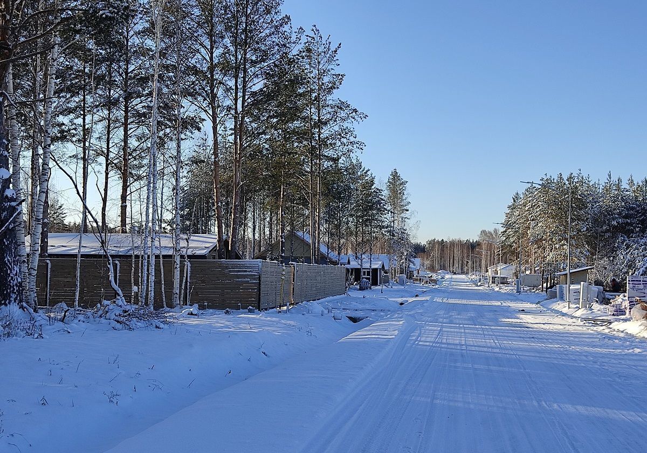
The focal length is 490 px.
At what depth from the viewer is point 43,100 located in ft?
39.3

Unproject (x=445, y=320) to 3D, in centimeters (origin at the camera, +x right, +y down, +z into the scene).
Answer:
(536, 413, 2147)

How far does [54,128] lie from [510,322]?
22.7 metres

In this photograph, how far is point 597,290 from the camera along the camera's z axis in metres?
30.6

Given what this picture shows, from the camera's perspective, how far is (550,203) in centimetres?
5766

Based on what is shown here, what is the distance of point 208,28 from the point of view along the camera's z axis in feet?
68.0

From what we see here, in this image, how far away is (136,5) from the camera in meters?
17.0

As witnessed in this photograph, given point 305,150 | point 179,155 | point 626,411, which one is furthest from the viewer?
point 305,150

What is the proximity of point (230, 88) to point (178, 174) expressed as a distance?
5744mm

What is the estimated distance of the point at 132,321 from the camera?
12.4 m

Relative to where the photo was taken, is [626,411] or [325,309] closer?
[626,411]

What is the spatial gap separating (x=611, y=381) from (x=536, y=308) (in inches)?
1021

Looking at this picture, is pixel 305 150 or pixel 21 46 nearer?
pixel 21 46

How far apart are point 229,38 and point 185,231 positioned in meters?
22.8

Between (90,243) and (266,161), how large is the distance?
33.5ft

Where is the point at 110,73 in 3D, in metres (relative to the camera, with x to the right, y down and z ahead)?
(-9.08, -6.53, 20.84)

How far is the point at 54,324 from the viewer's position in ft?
36.1

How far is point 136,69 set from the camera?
1958 cm

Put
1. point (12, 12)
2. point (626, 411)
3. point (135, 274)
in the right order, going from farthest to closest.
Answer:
point (135, 274), point (12, 12), point (626, 411)

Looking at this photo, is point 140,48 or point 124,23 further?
point 140,48

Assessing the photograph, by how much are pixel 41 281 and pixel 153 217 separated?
24.3 ft

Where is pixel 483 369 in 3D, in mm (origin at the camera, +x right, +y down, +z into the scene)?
(3356, 2995, 10242)

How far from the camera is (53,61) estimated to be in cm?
1296
